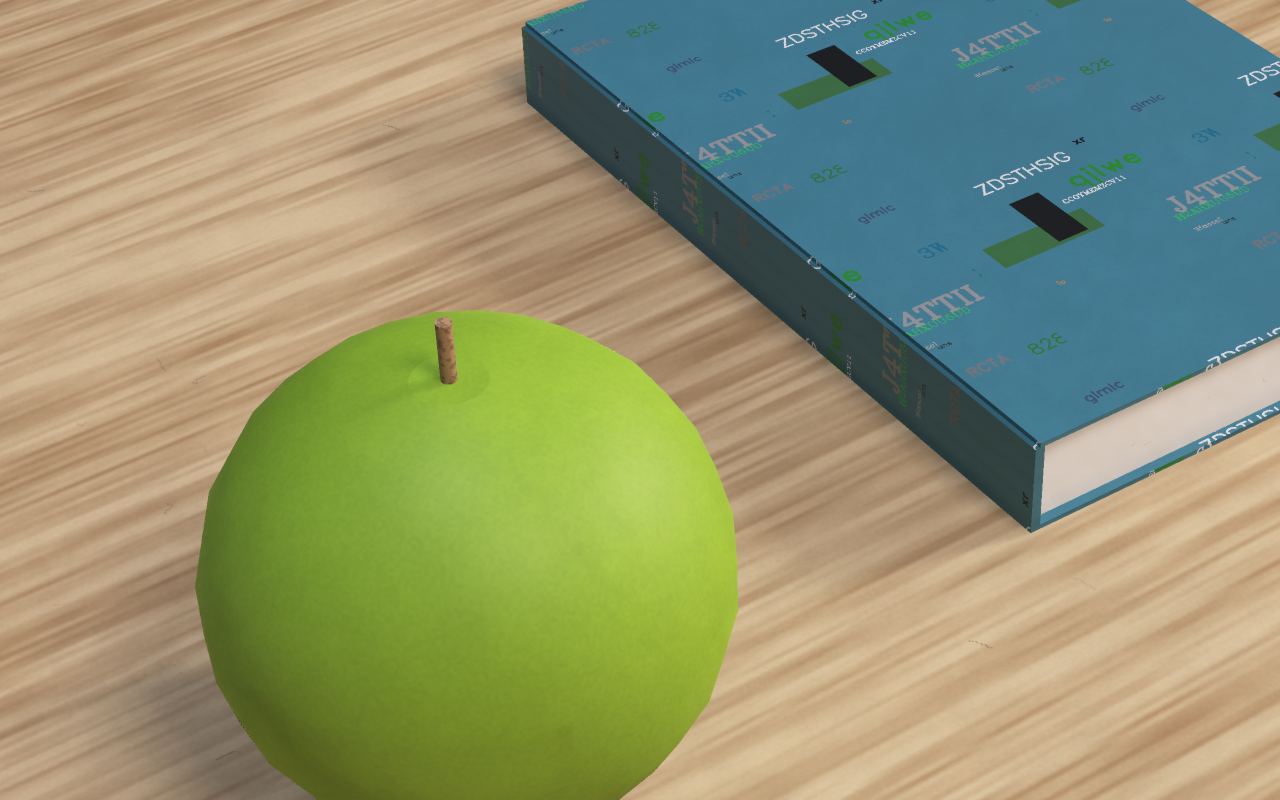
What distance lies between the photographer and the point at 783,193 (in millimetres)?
535

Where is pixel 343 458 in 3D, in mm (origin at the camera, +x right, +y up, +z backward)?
(-42, -8, -395)

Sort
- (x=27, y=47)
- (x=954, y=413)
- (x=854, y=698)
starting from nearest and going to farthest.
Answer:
(x=854, y=698)
(x=954, y=413)
(x=27, y=47)

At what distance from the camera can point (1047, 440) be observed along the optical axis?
1.554 ft

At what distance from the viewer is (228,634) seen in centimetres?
40.4

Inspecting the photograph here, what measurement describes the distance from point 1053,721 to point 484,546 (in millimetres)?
112

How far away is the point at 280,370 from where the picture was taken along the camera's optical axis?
0.529 metres

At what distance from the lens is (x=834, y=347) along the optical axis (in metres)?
0.521

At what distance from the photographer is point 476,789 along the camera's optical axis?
0.397 meters

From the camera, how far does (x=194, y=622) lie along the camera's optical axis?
0.475 m

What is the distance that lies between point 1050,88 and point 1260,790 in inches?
6.89

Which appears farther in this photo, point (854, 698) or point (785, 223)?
point (785, 223)

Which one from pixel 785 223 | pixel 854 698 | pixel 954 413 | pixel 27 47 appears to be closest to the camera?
pixel 854 698

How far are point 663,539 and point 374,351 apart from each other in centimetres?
5.2

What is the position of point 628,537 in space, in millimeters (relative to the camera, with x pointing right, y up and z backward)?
(-2, -19, -394)

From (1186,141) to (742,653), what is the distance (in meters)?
0.150

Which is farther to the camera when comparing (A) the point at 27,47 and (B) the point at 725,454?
(A) the point at 27,47

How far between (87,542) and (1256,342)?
208 millimetres

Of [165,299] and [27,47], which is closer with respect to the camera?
[165,299]

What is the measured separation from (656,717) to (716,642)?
1.6cm

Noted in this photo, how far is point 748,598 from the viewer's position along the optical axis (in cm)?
47.5

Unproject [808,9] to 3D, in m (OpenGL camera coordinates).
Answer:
(0.035, 0.082, -0.588)

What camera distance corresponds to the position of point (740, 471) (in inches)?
19.72
